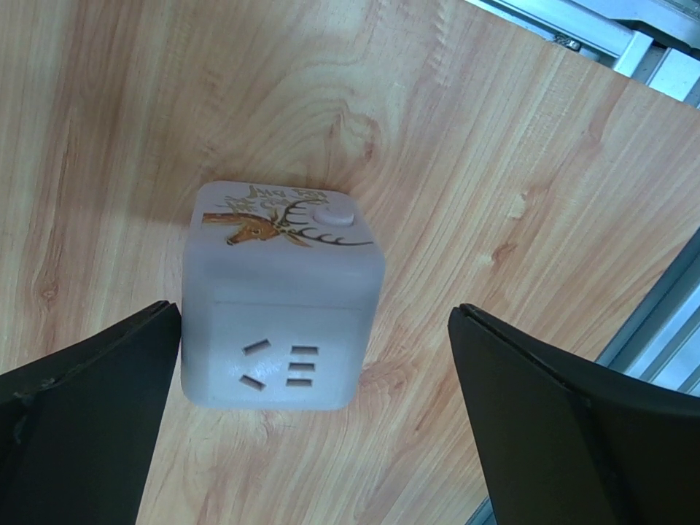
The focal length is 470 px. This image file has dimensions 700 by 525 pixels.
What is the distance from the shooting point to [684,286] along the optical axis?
23.7 centimetres

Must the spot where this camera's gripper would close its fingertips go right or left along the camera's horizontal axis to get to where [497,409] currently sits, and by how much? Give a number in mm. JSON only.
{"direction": "right", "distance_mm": 47}

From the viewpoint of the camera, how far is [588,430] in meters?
0.077

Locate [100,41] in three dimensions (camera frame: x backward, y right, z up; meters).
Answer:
(-0.139, -0.077, 0.069)

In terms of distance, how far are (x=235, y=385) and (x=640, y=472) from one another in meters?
0.103

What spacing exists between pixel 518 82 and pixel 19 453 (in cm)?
17.9

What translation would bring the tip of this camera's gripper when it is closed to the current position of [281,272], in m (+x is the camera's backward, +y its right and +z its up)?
(0.023, -0.007, 0.014)

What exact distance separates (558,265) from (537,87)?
8.1 centimetres

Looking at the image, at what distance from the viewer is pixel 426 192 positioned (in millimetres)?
186

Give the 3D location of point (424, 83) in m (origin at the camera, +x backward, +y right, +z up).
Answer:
(-0.166, 0.026, 0.063)

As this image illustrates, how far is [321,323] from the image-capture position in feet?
0.439

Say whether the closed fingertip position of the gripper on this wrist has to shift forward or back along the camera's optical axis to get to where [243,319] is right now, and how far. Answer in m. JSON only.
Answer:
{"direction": "back", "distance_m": 0.021}

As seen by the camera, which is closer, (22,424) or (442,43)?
(22,424)

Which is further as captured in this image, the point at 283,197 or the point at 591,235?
the point at 591,235

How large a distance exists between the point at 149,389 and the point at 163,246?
0.228 ft

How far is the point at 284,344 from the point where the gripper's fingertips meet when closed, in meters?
0.018

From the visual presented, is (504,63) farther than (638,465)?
Yes

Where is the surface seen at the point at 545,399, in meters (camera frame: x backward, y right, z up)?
(-0.091, 0.037, -0.026)

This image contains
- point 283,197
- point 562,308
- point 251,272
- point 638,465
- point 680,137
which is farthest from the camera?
point 562,308

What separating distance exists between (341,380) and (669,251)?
0.174 m

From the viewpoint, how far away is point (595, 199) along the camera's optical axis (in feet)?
0.668

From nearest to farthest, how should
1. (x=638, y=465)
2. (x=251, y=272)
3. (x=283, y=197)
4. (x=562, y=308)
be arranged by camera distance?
1. (x=638, y=465)
2. (x=251, y=272)
3. (x=283, y=197)
4. (x=562, y=308)

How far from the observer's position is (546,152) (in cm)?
18.8

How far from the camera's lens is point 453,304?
0.708 feet

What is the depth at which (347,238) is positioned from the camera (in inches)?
5.52

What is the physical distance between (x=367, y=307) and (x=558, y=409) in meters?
0.061

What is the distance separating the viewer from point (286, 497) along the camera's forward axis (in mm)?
259
